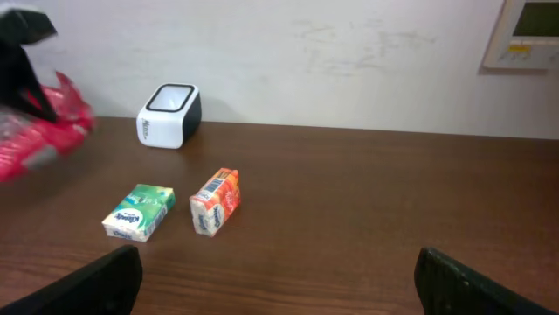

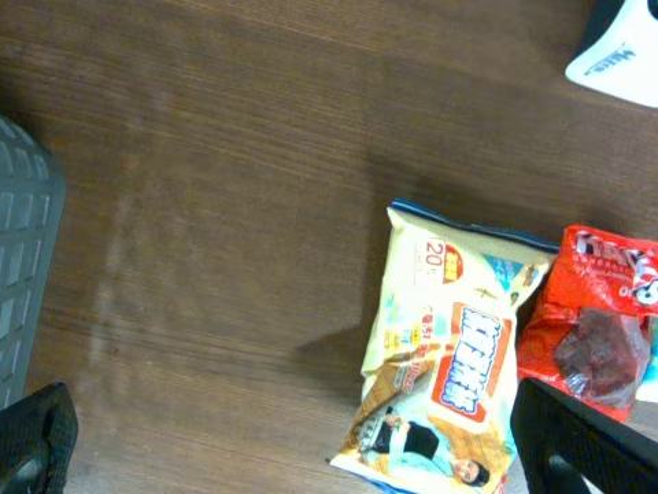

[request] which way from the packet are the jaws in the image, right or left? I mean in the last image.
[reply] left
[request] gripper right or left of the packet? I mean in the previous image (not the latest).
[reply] right
